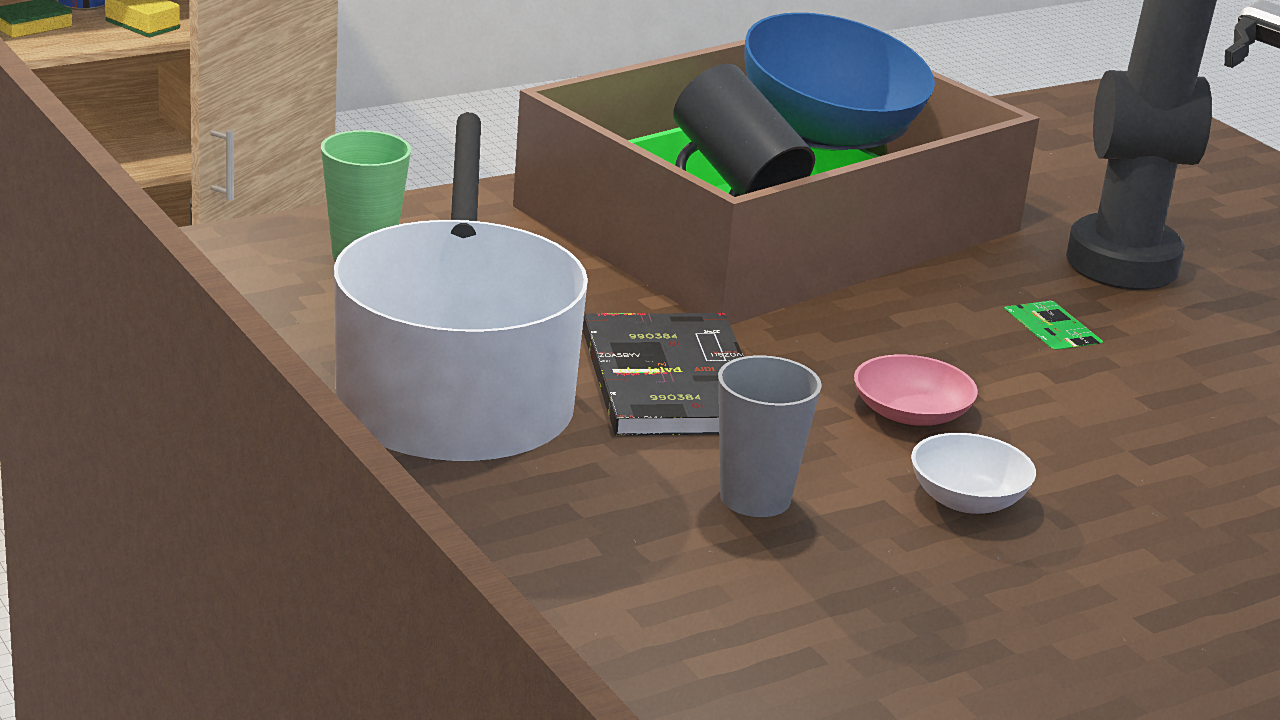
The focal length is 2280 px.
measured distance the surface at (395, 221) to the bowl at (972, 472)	58 centimeters
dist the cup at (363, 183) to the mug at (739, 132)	33 centimeters
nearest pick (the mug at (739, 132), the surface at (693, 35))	The mug at (739, 132)
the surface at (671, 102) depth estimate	227 centimeters
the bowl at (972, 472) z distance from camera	181 centimeters
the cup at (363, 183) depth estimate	201 centimeters
